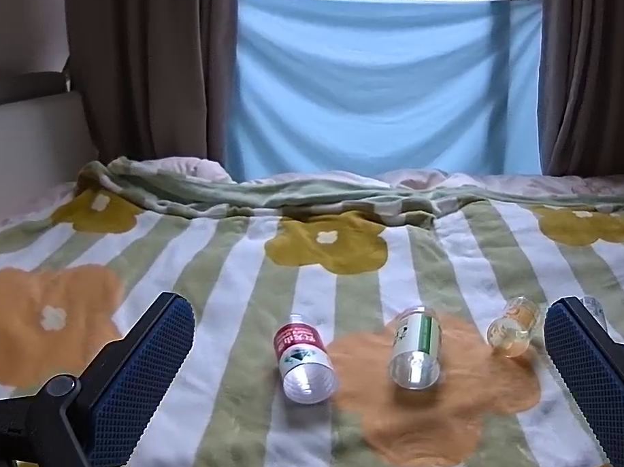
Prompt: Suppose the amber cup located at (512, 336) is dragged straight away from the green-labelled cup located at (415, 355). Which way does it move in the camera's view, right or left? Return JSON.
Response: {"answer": "right"}

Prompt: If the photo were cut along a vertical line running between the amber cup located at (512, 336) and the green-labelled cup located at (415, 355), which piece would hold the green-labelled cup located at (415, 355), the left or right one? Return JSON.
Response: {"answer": "left"}

